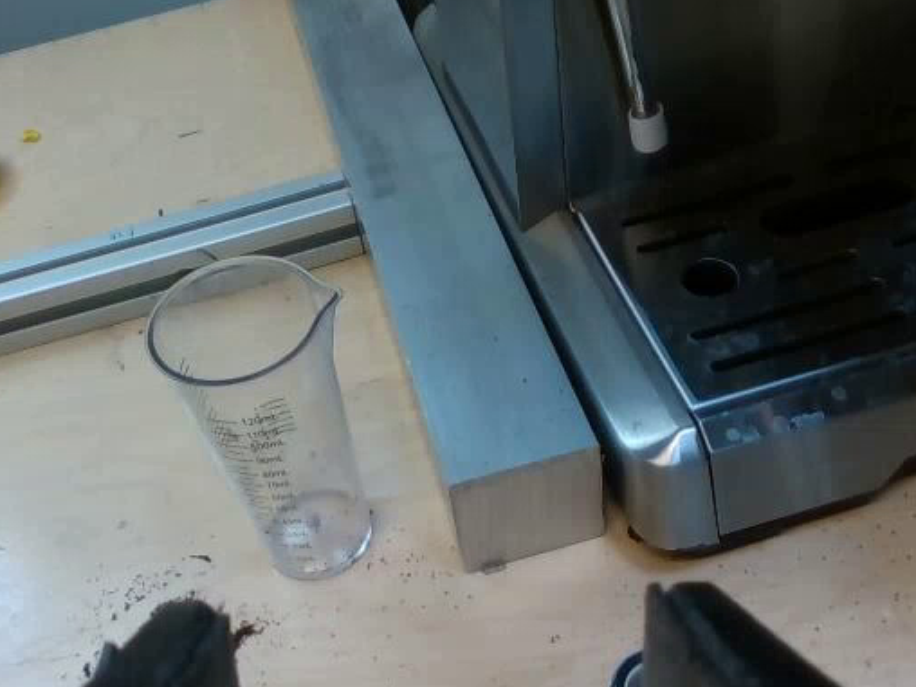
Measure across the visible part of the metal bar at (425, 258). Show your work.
Physical span ≈ 5.0 cm
Edges: (377, 274), (501, 235)
Span in pixels = √((501 − 377)² + (274 − 235)²) = 130 px
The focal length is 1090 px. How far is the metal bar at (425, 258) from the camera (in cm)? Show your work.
Depth = focal length × physical span / span in pixels = 1090 × 5.0 / 130 = 41.9 cm
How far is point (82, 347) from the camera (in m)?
0.501
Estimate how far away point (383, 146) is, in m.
0.476
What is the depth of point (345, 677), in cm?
36.9
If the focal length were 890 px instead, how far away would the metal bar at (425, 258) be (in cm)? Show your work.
Depth = focal length × physical span / span in pixels = 890 × 5.0 / 130 = 34.2 cm
